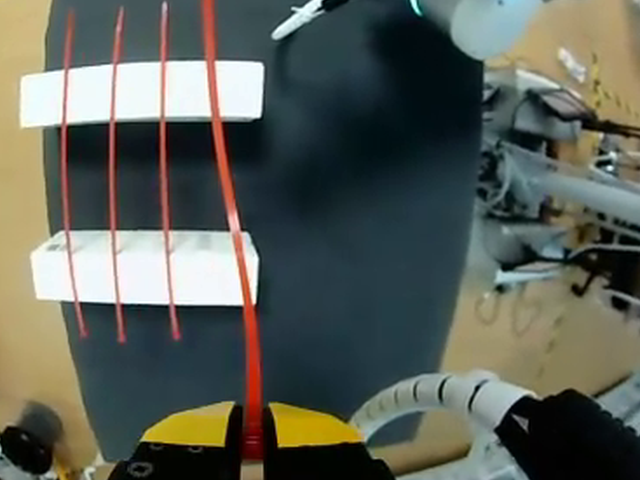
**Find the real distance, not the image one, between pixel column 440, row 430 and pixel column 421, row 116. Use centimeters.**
205.3 cm

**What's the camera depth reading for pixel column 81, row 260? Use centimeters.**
36.1 cm

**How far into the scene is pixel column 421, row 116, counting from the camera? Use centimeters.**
55.2 cm

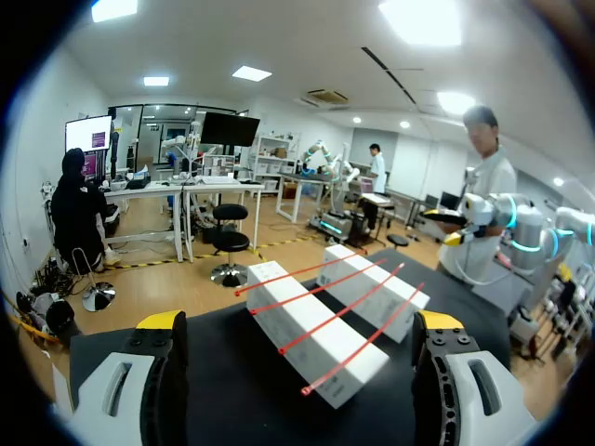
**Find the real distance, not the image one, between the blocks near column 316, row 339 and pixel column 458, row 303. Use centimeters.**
62.6 cm

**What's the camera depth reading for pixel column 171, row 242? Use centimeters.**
196.7 cm

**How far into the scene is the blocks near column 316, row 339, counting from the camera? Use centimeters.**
22.9 cm

